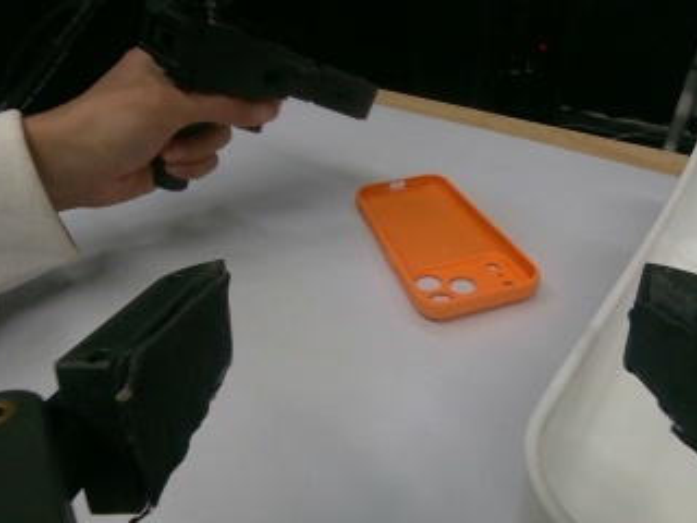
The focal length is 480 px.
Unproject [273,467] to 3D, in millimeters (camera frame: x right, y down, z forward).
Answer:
(-31, 86, 199)

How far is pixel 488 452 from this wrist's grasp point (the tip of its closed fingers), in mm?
118

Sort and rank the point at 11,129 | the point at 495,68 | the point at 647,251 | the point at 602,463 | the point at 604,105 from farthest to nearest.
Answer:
the point at 604,105 → the point at 495,68 → the point at 11,129 → the point at 602,463 → the point at 647,251

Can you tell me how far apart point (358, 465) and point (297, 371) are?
60 mm

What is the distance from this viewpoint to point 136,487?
6.6 cm

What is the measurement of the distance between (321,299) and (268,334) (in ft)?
0.124

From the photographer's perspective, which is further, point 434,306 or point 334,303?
point 334,303

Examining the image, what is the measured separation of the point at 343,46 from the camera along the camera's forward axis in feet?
5.140

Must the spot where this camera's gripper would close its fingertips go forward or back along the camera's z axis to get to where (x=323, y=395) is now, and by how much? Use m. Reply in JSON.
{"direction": "forward", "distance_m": 0.114}

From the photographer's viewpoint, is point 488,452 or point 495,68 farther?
point 495,68

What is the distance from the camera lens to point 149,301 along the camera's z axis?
0.076 metres

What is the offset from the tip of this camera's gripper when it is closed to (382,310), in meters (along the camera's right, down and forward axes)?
(0.003, 0.022, 0.157)

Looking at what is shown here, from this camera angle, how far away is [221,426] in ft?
0.714

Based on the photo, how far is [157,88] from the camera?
264mm

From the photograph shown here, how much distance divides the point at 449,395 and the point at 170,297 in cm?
17.0

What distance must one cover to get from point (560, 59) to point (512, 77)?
185mm

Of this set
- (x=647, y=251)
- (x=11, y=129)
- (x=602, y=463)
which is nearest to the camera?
(x=647, y=251)

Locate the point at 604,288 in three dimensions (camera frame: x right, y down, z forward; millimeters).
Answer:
(150, 16, 267)

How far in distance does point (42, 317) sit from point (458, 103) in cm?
152.4

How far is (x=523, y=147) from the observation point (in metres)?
0.431

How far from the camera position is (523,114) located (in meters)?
1.861

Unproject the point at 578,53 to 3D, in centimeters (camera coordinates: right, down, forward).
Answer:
(88.1, -79.7, 174.6)

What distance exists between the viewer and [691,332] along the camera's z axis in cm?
7.4

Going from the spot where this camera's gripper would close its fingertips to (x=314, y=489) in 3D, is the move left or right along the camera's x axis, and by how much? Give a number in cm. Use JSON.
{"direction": "left", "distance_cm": 3.0}

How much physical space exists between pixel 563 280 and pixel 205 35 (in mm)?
241

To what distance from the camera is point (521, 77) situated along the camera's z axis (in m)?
1.757

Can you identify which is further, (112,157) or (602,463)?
(112,157)
